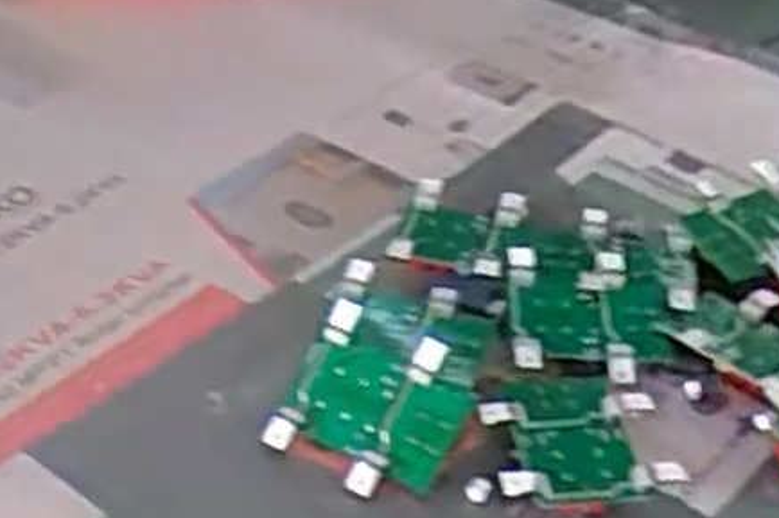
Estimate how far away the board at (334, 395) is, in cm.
86.8
